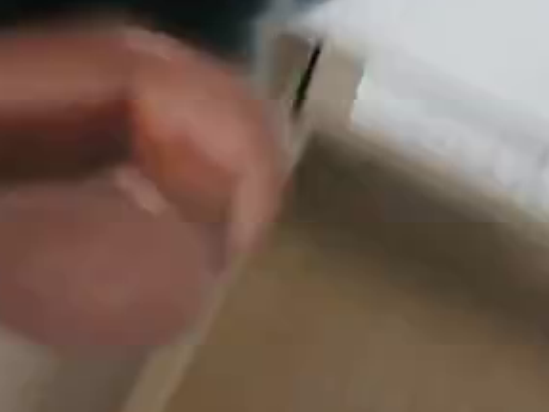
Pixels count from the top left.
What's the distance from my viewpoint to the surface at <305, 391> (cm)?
28.2 cm.
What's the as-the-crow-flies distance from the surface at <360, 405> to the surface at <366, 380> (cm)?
0.8 cm.
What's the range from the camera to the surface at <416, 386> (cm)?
28.0 cm.
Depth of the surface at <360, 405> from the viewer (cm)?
27.9 cm.
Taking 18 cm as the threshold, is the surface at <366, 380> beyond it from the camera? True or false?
True.
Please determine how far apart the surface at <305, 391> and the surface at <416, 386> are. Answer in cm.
3.6 cm.
